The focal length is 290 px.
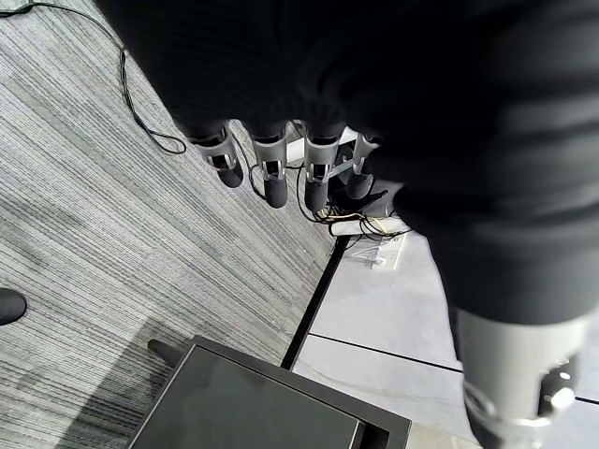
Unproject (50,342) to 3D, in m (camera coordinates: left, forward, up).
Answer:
(0.485, 0.556, -0.193)

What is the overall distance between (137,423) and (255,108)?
0.83 meters

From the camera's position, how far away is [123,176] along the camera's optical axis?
63.5 centimetres

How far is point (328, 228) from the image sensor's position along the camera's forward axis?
1.16 metres

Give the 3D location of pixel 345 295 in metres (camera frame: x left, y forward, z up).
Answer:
(-0.127, 0.922, -0.170)

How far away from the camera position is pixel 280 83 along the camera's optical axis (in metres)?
0.07

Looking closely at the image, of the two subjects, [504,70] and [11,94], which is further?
[11,94]

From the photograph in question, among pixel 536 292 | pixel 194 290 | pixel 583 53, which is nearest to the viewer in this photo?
pixel 583 53

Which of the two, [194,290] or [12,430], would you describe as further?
[194,290]

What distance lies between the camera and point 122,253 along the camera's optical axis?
0.64m

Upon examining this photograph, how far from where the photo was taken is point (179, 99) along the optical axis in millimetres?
84

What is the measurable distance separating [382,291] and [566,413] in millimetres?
454

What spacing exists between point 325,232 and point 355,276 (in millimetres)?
271

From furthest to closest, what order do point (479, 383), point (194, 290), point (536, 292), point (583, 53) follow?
point (194, 290) → point (479, 383) → point (536, 292) → point (583, 53)

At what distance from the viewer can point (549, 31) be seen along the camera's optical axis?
3.7 centimetres

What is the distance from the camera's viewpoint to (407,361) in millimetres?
716

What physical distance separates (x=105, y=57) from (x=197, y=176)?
0.962 feet

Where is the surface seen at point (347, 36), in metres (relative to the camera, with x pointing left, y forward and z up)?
(-0.007, 0.049, 0.034)

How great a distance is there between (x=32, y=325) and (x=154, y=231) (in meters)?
0.28

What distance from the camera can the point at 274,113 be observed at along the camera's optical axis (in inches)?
3.22

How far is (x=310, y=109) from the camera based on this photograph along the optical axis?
7.8 centimetres

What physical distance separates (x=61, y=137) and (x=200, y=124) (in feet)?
2.11

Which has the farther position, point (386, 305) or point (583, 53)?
point (386, 305)
